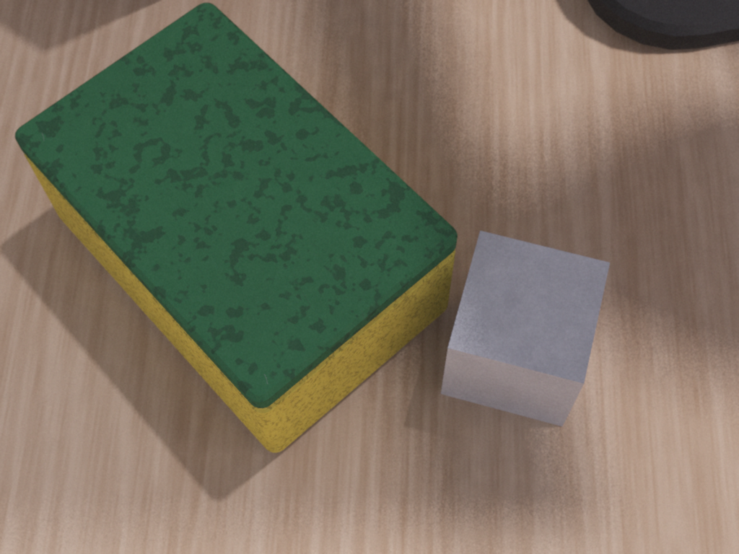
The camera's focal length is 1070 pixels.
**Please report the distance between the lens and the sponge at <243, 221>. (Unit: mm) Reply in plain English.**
From where the picture was taken, the sponge at <243, 221> is about 232 millimeters away.

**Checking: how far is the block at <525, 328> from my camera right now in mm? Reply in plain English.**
The distance between the lens and the block at <525, 328> is 231 millimeters.

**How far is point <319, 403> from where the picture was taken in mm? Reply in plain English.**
Point <319, 403> lies at roughly 242 millimeters from the camera.

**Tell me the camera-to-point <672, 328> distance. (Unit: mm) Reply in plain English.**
The distance between the lens and point <672, 328> is 262 millimeters.

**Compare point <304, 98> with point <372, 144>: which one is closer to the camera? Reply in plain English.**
Depth-wise, of point <304, 98> and point <372, 144>, the nearer is point <304, 98>.

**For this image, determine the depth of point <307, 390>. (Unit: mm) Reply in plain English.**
Point <307, 390> sits 230 millimeters from the camera.

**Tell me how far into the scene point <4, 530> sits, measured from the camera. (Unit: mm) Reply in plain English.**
Point <4, 530> sits 242 millimeters from the camera.

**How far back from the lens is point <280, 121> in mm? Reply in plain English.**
In this image, the depth of point <280, 121> is roughly 243 millimeters.

